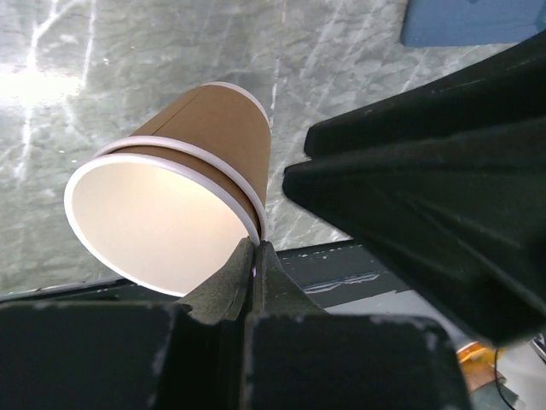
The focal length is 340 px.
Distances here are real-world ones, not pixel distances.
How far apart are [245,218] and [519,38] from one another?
36.3 centimetres

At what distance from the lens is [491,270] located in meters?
0.088

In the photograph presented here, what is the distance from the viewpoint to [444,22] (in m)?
0.283

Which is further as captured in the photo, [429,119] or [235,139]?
[235,139]

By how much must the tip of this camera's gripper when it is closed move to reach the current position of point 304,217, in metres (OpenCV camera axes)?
(0.043, -0.006, 0.226)

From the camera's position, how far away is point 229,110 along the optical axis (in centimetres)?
16.7

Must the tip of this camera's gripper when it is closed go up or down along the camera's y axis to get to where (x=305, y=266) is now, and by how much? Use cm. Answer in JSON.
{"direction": "down", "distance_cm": 5.7}

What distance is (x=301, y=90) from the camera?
0.936ft

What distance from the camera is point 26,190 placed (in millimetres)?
255

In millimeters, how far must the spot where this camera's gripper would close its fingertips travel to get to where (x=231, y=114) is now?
67

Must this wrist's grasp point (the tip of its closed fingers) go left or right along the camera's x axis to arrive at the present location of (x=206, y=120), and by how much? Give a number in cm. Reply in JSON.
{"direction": "left", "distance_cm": 2.3}

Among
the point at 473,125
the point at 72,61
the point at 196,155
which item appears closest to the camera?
the point at 473,125

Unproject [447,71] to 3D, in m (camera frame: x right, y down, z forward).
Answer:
(0.173, -0.134, 0.326)

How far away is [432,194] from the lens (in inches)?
3.31

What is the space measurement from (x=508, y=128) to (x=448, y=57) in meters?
0.301

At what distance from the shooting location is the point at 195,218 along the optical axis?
0.183 meters

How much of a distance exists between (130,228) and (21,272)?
0.203 meters

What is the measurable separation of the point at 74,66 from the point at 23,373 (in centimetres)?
24.5

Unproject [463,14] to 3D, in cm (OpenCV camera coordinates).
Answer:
(16.5, -16.6, 28.4)

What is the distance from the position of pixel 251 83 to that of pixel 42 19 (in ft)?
0.461

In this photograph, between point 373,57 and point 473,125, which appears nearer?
point 473,125

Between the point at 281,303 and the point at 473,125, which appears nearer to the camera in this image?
the point at 281,303

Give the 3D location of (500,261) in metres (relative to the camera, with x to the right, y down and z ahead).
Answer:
(0.059, 0.014, 0.085)

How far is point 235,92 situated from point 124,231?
0.097 metres

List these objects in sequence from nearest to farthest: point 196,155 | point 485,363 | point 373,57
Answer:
point 196,155 → point 373,57 → point 485,363

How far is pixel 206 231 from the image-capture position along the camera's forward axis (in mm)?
180

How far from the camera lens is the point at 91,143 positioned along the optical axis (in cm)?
25.2
